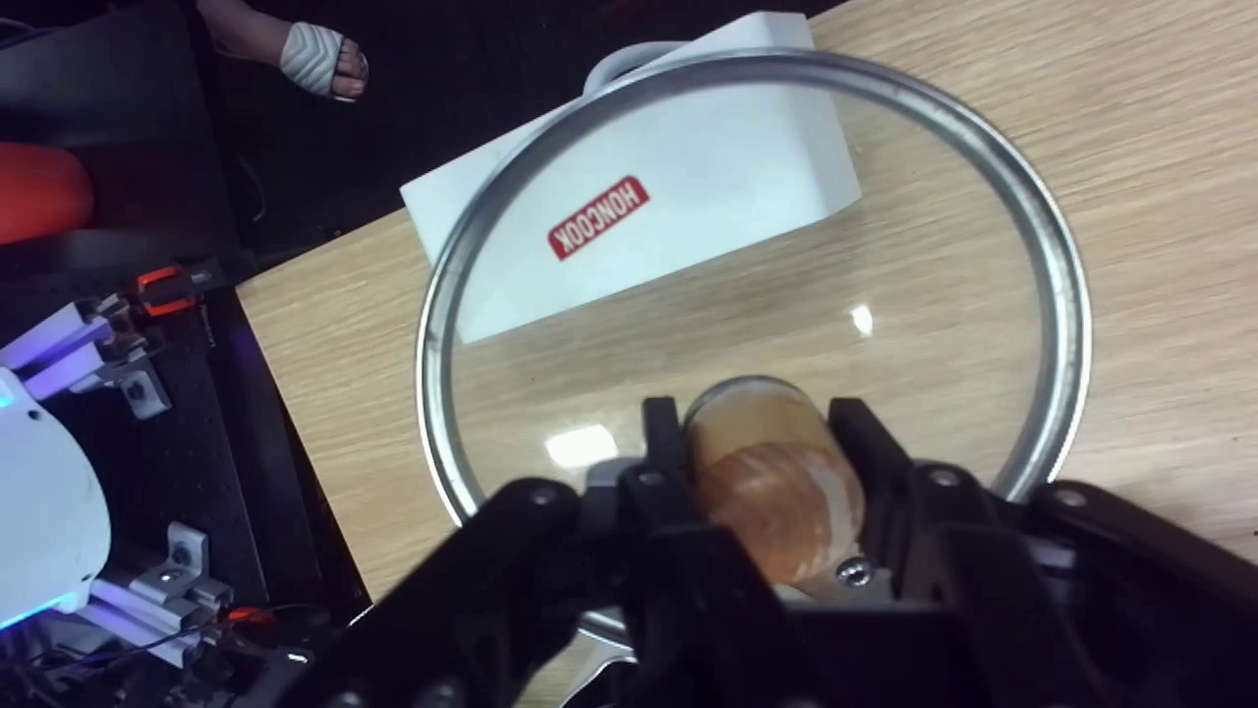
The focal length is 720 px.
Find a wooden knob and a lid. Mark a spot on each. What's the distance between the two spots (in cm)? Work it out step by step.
Wooden knob: at (779, 490), depth ≈ 13.3 cm
Lid: at (771, 217), depth ≈ 26.0 cm
Offset in the image plane ≈ 7.9 cm
Depth offset = 26.0 - 13.3 = 12.7 cm
Straight-line distance = √(offset in the image plane² + depth offset²) = √(7.9² + 12.7²) = 15.0 cm
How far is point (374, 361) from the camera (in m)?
0.417
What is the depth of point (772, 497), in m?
0.133
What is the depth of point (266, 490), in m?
0.507
